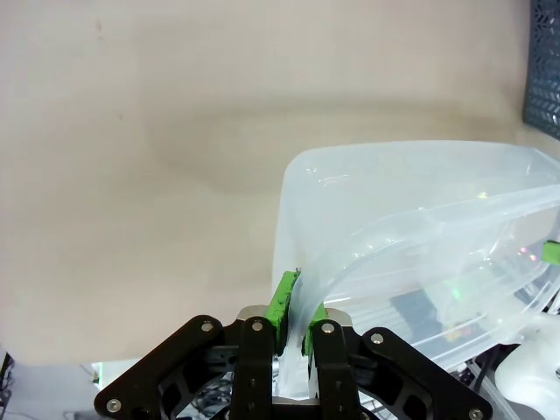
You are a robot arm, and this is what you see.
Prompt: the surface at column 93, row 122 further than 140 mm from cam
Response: Yes

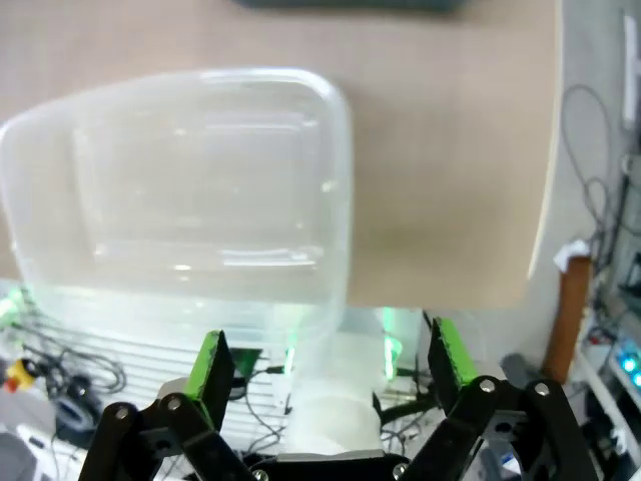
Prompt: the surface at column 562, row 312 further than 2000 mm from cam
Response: No

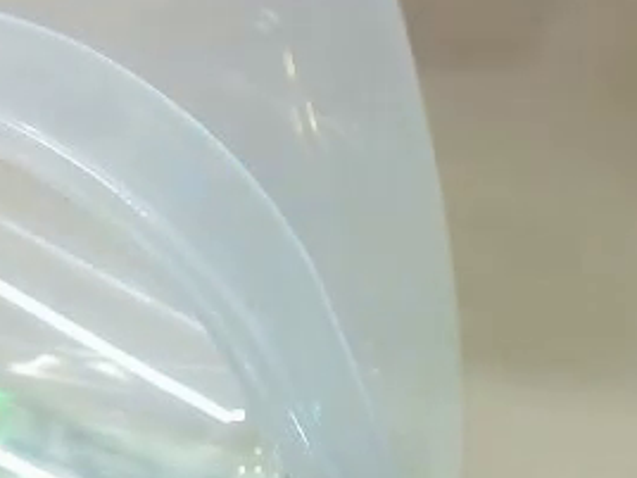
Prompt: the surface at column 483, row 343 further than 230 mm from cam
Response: Yes

